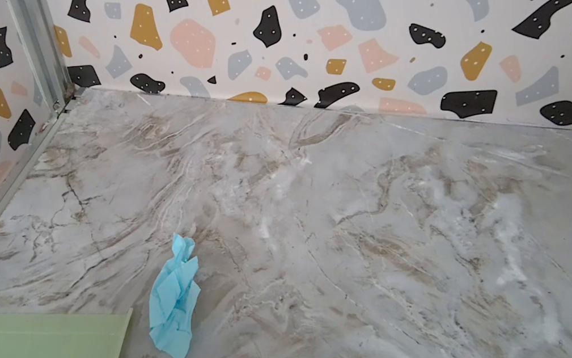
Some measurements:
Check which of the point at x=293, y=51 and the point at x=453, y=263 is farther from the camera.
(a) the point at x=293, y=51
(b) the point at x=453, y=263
a
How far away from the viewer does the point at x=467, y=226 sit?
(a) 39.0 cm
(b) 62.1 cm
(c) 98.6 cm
a
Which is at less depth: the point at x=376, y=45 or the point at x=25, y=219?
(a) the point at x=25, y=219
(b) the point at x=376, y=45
a
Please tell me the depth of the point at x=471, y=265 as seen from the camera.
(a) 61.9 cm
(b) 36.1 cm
b
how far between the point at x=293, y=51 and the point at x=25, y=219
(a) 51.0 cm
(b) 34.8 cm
b
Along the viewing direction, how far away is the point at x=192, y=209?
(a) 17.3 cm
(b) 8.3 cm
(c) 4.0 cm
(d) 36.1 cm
d
